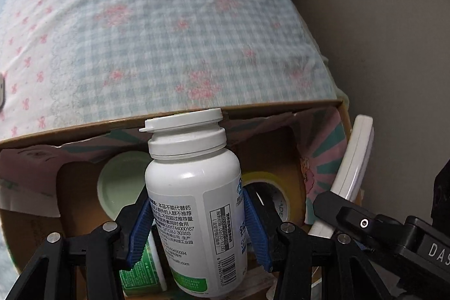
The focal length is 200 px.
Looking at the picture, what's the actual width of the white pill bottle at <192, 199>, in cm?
About 4.3 cm.
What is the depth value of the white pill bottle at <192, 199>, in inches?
About 3.1 in.
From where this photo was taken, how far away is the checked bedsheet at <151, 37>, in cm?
About 22.5 cm.
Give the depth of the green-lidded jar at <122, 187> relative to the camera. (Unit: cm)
About 15.8 cm.
